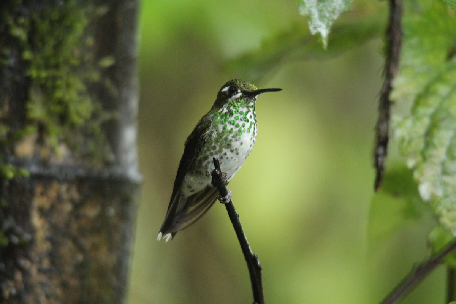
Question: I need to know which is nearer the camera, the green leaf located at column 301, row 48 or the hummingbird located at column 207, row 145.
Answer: The hummingbird is nearer.

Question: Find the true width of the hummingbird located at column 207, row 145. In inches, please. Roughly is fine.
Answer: Around 1 in across.

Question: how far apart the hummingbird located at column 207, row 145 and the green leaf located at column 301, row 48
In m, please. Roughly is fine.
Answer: It comes to 0.21 m.

